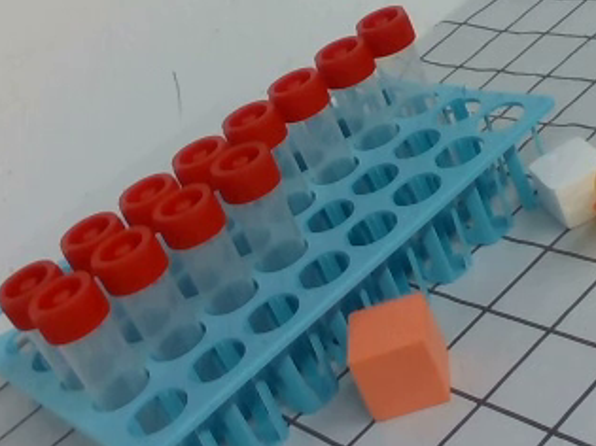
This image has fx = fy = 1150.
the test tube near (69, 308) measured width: 2.3 centimetres
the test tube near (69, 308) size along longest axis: 6.0 centimetres
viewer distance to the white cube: 55.9 centimetres
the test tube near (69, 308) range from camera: 46.0 centimetres
